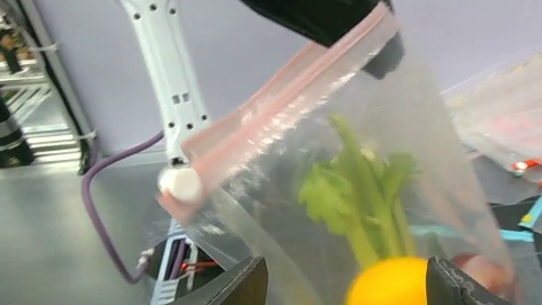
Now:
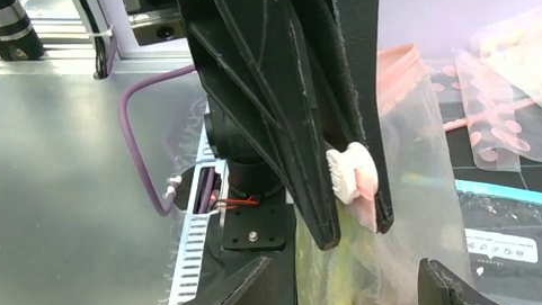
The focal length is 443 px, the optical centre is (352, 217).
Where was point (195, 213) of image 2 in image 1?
[165, 280]
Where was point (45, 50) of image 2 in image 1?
[36, 156]
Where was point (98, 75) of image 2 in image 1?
[82, 172]
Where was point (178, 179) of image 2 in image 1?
[150, 251]
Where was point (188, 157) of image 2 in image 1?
[161, 231]
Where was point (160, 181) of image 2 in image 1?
[132, 255]
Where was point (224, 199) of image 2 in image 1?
[193, 263]
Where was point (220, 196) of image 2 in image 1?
[189, 262]
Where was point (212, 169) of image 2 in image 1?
[183, 241]
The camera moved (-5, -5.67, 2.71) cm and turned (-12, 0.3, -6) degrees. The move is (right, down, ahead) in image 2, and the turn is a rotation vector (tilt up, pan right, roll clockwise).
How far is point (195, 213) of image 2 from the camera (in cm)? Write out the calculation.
Same point in image 1: (165, 280)
Lens distortion: small
Corrected for the turn = (165, 280) rotated by (12, -0.3, 6) degrees = (162, 167)
Parallax in y = 167 − 213 = -46 px
Pixels from centre = 167 − 217 = -50 px
Depth = (focal length × move down − pixels from centre × move ahead) ÷ parallax = (443 × (-5.67) − (-50) × 2.71) ÷ (-46) = (-2511.81 − (-135.5)) ÷ (-46) = -2376.31 ÷ (-46) = 51.7 cm
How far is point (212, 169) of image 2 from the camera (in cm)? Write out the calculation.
Same point in image 1: (183, 241)
Lens distortion: small
Corrected for the turn = (183, 241) rotated by (12, -0.3, 6) degrees = (181, 129)
Parallax in y = 129 − 169 = -40 px
Pixels from centre = 129 − 217 = -88 px
Depth = (focal length × move down − pixels from centre × move ahead) ÷ parallax = (443 × (-5.67) − (-88) × 2.71) ÷ (-40) = (-2511.81 − (-238.48)) ÷ (-40) = -2273.33 ÷ (-40) = 56.8 cm
